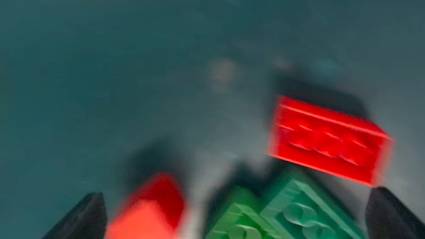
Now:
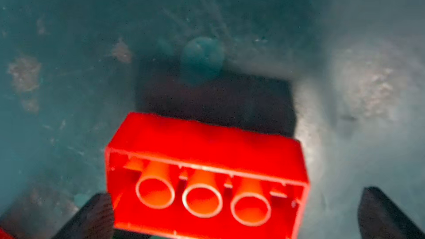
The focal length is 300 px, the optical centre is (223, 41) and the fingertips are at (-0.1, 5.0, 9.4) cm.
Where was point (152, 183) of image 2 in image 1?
[300, 130]
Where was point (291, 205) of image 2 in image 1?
[377, 148]
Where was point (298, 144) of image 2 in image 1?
[376, 123]
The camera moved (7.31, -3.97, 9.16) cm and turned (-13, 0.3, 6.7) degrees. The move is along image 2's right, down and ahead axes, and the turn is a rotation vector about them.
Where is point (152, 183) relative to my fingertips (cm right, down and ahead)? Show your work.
Same point in image 1: (300, 130)
Lens distortion: small
Without the rotation = (300, 130) rotated by (13, -0.3, -6.7) degrees = (301, 51)
Disparity in x = 301 - 152 = 149 px
Pixels from centre = 301 - 223 = 78 px
Depth = (focal length · move right - pixels from centre · move ahead) / disparity = (300 · 7.31 - 78 · 9.16) / 149 = (2193 - 714.48) / 149 = 1478.52 / 149 = 9.9 cm
Right of the camera ≈ -2.4 cm
Down from the camera ≈ 4.4 cm
From the fingertips = (right, down, depth) - fingertips = (-2.4, 4.4, 9.9) - (-0.1, 5.0, 9.4) = (-2.3, -0.6, 0.5) cm
Would the fingertips close on that exact spot? maybe
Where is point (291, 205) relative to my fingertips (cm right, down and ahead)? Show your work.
Same point in image 1: (377, 148)
Lens distortion: small
Without the rotation = (377, 148) rotated by (13, -0.3, -6.7) degrees = (375, 59)
Disparity in y = 59 - 205 = -146 px
Pixels from centre = 59 - 41 = 18 px
Depth = (focal length · move down - pixels from centre · move ahead) / disparity = (300 · (-3.97) - 18 · 9.16) / (-146) = (-1191 - 164.88) / (-146) = -1355.88 / (-146) = 9.3 cm
Right of the camera ≈ 2.1 cm
Down from the camera ≈ 4.8 cm
From the fingertips = (right, down, depth) - fingertips = (2.1, 4.8, 9.3) - (-0.1, 5.0, 9.4) = (2.2, -0.2, -0.1) cm
Would the fingertips close on that exact spot? maybe
